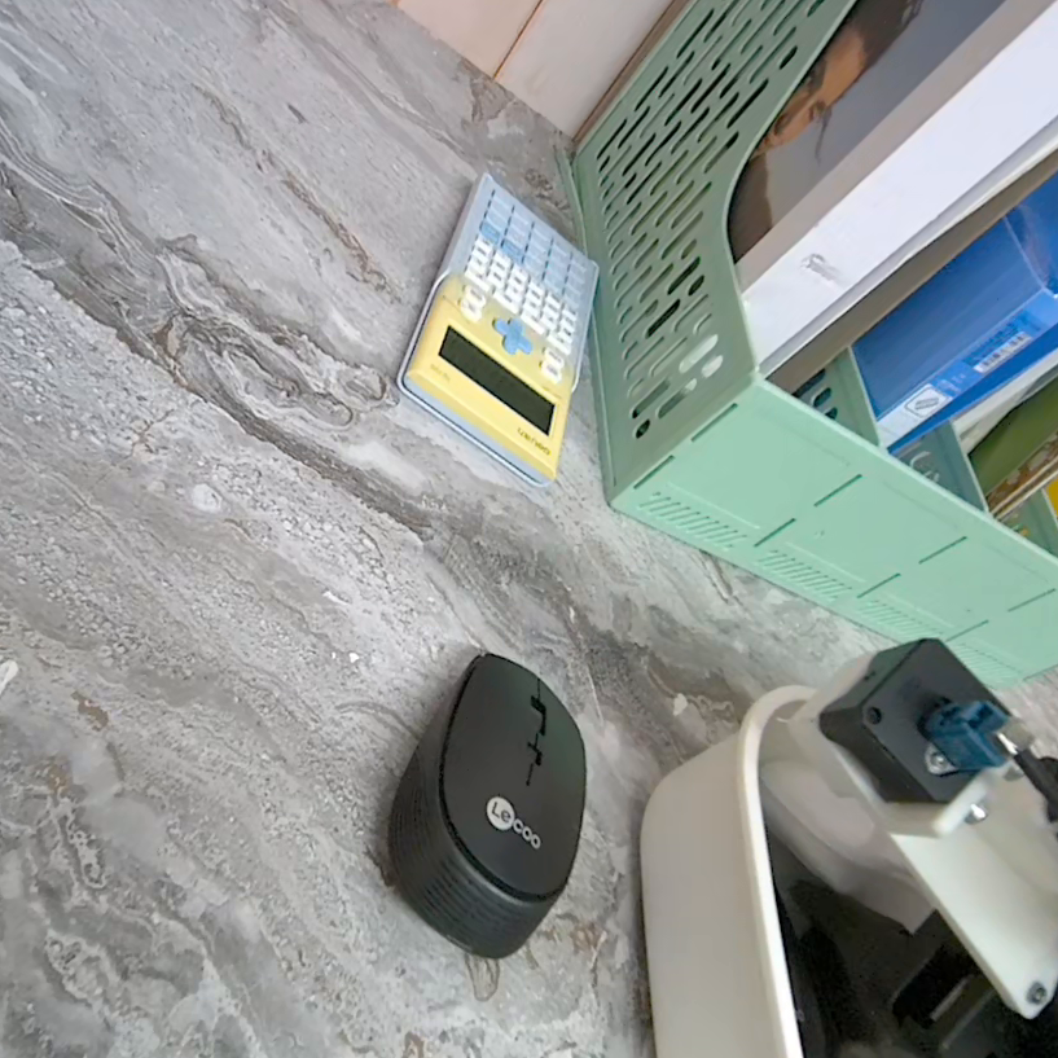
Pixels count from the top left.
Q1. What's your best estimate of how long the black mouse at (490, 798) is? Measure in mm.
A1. 86 mm

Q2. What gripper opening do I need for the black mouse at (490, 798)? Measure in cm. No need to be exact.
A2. 6 cm

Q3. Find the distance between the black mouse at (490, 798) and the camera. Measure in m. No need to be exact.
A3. 0.26 m

